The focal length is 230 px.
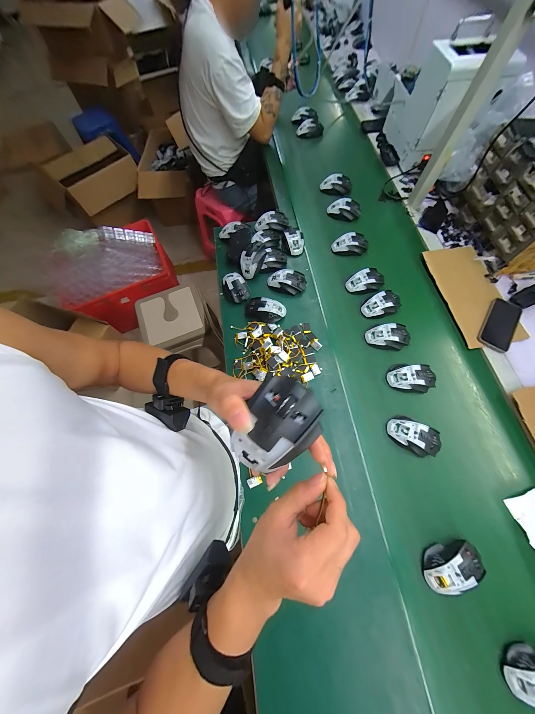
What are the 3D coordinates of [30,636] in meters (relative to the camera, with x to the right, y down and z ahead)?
(-0.140, 0.164, 0.134)

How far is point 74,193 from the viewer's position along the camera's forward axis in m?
1.90

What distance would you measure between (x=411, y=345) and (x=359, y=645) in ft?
2.15

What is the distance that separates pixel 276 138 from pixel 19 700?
1471mm

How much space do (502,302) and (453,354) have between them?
228 millimetres

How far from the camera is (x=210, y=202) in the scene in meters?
1.35

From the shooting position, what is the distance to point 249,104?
2.776ft

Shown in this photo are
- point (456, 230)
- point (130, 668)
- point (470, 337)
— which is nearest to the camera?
point (130, 668)

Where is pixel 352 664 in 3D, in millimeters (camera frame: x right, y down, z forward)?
(150, 546, 405)

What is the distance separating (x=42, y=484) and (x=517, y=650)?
0.80 metres

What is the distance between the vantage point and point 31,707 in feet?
0.42

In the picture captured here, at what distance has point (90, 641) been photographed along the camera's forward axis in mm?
166

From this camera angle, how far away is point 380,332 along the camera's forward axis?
63.5 centimetres

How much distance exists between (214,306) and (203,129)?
0.98m

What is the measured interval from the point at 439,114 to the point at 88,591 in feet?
4.24

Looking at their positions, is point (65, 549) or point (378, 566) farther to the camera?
point (378, 566)

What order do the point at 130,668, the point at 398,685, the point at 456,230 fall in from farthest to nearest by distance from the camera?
the point at 456,230
the point at 398,685
the point at 130,668

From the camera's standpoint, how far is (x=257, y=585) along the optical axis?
206 mm

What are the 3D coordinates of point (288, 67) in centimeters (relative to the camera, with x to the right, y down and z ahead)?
(7.8, -110.2, 87.3)

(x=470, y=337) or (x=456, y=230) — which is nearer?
(x=470, y=337)

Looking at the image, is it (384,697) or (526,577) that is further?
(526,577)

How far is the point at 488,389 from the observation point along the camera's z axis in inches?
23.54

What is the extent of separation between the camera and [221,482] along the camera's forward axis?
0.35 metres
